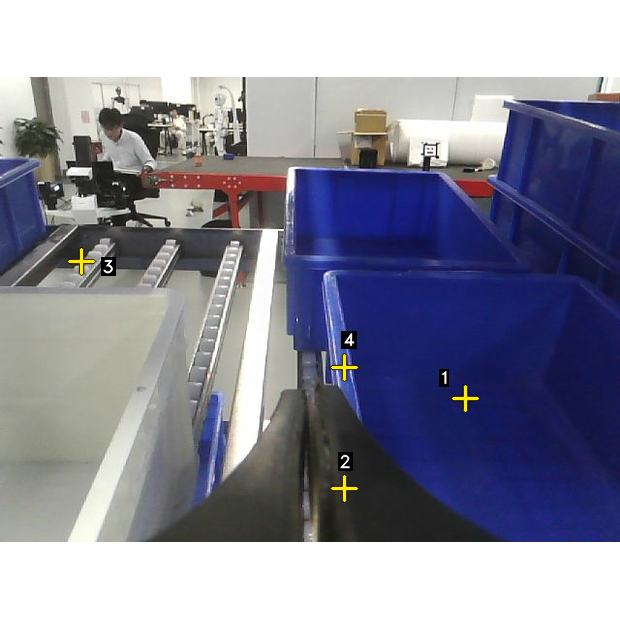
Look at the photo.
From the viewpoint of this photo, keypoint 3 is 1.003m away.
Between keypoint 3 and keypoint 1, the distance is 0.793m.
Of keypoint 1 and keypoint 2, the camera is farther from keypoint 1.
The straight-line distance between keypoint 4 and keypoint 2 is 0.377m.
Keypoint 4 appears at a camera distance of 0.452m.
